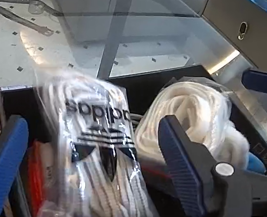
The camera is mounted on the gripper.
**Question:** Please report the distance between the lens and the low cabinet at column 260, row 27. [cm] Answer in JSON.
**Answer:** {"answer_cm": 69.7}

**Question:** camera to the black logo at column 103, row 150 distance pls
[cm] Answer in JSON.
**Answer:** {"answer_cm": 13.7}

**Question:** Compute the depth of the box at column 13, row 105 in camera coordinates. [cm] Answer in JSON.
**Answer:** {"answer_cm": 15.0}

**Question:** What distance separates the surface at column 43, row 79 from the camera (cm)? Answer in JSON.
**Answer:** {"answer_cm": 14.5}

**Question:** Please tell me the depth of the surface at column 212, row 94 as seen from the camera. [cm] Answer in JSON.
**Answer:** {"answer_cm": 18.6}

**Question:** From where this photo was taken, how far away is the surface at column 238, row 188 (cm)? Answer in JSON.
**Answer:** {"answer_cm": 7.5}

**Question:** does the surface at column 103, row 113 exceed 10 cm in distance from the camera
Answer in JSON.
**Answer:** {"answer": true}

